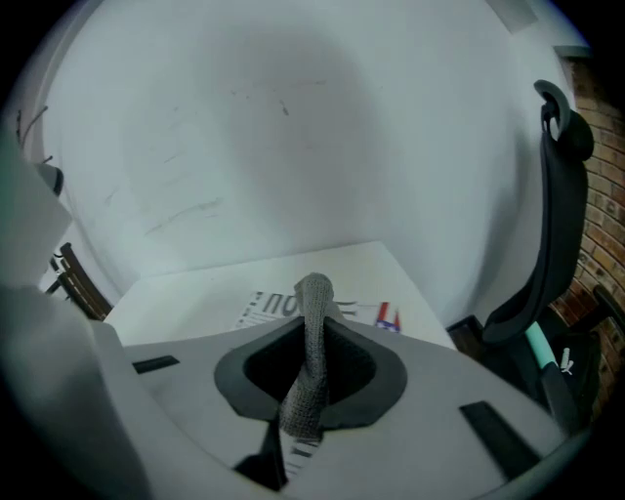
**Question:** distance the surface at x=324, y=338 and the surface at x=333, y=145
Round it. Tell me briefly.
**Answer:** Roughly 26 centimetres.

**Question:** From the camera's viewpoint, is the surface at x=324, y=338 closer in than the surface at x=415, y=145?
**Answer:** yep

**Question:** How far does the camera sit from the surface at x=255, y=235? Round it. Answer in a sentence.
**Answer:** The surface at x=255, y=235 sits about 28 centimetres away.

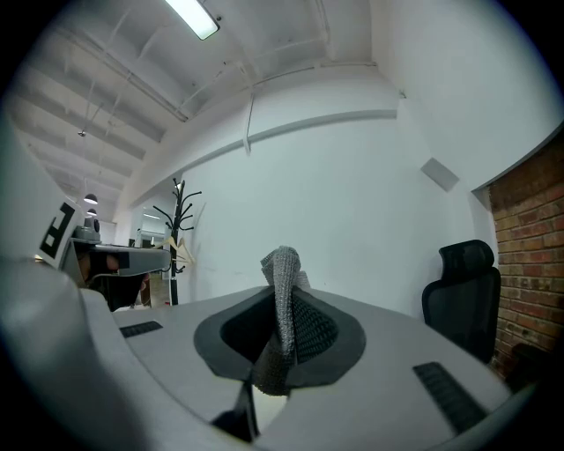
**Question:** distance the surface at x=166, y=151 and the surface at x=303, y=177
Round it. Tell me briefly.
**Answer:** Roughly 269 centimetres.

**Question:** From the camera's viewpoint, is the surface at x=370, y=129 closer in than the surface at x=166, y=151?
**Answer:** yep

**Question:** How far does the camera sit from the surface at x=275, y=292? Round it. Answer in a sentence.
**Answer:** The surface at x=275, y=292 sits about 10 centimetres away.

